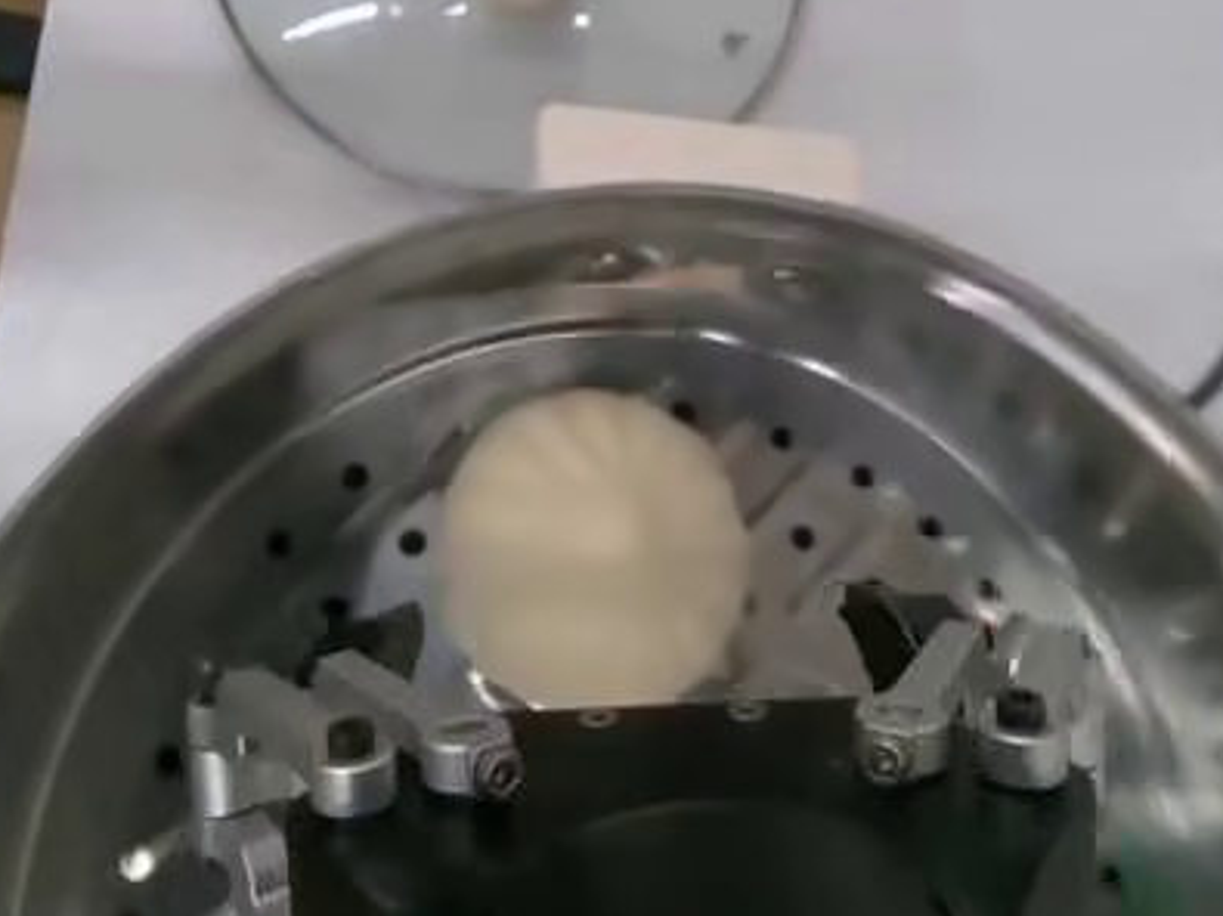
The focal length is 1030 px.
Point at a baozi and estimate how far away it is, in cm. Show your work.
Location: (592, 536)
Edges: (439, 543), (749, 554)
Size in pixels = √((749 − 439)² + (554 − 543)²) = 310 px
Actual size ≈ 7.0 cm
Depth = focal length × actual size / size in pixels = 1030 × 7.0 / 310 = 23.3 cm
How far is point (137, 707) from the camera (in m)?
0.233
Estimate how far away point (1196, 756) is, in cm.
22.4
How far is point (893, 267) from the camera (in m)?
0.220
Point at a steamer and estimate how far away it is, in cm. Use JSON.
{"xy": [51, 629], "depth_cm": 19.5}
